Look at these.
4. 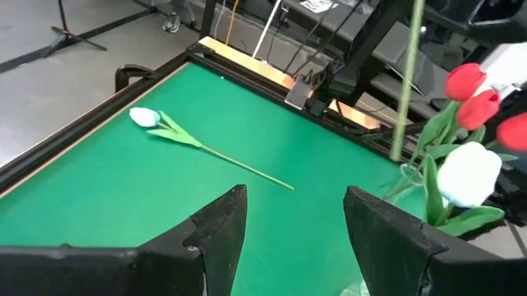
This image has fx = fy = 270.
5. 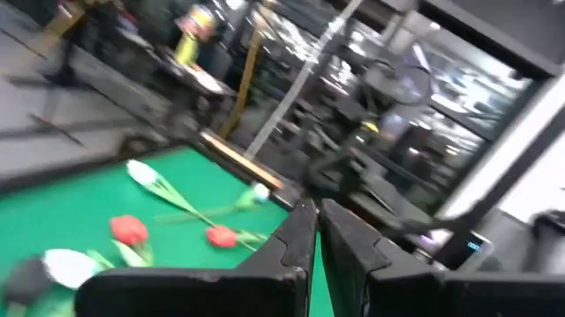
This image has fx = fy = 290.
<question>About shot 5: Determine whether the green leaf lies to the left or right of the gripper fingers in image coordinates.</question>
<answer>left</answer>
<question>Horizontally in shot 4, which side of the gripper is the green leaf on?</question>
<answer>right</answer>
